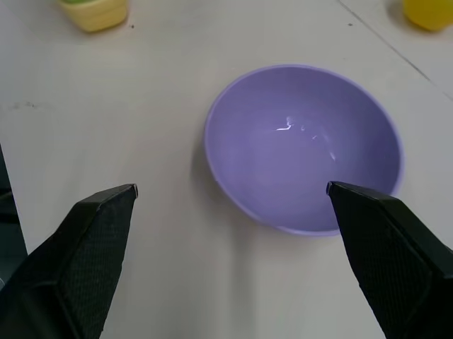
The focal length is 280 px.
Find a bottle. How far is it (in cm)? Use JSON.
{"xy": [93, 15], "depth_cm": 26.8}
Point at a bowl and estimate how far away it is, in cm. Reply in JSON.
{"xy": [291, 128], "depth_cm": 24.0}
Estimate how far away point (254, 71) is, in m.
0.210
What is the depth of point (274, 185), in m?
0.218
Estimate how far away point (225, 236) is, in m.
0.205
